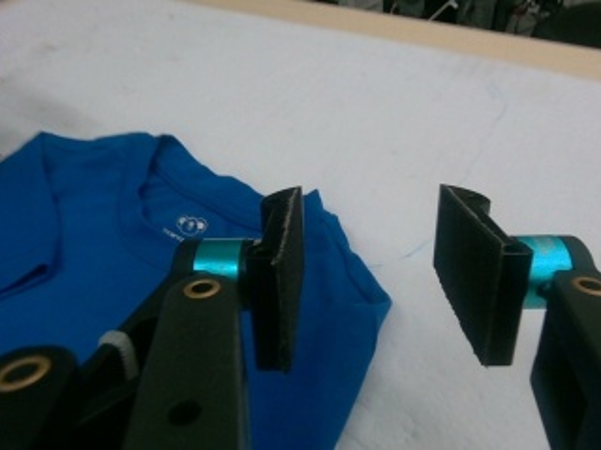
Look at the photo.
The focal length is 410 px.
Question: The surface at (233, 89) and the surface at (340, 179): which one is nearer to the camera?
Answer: surface at (340, 179)

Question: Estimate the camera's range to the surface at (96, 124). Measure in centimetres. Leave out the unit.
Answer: 31.5

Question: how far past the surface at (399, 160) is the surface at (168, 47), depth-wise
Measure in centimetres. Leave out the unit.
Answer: 14.9

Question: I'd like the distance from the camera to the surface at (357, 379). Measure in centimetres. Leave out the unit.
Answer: 15.3

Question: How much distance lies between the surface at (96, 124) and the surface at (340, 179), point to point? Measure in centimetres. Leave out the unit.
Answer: 19.9

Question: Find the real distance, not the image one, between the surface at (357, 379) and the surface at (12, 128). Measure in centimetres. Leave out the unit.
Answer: 33.1

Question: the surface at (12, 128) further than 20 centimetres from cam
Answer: yes

